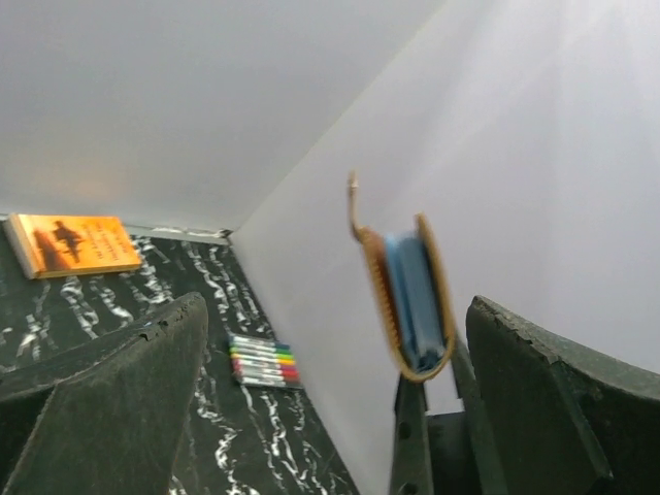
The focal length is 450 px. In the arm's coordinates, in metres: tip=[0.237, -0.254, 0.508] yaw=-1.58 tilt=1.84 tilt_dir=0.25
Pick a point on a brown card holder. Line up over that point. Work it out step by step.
Brown card holder: pixel (382, 277)
Going straight down, the gripper lands: below the picture
Gap right in the picture ≈ 0.031 m
Gap up in the picture ≈ 0.053 m
Picture right, in the arm's axes = (cos(yaw), sin(yaw)) = (cos(-1.58), sin(-1.58)) = (-0.009, -1.000)
Picture up, in the arm's axes = (-sin(yaw), cos(yaw)) = (1.000, -0.009)
Move = gap right × picture right + gap up × picture up = 0.031 × (-0.009, -1.000) + 0.053 × (1.000, -0.009) = (0.053, -0.031) m
Goal = tip + move = (0.237, -0.254) + (0.053, -0.031) = (0.290, -0.285) m
Length of the move = √(0.053² + (-0.031)²) = 0.061 m
Already lined up (within 0.02 m)? 0.061 ≥ 0.02, so no
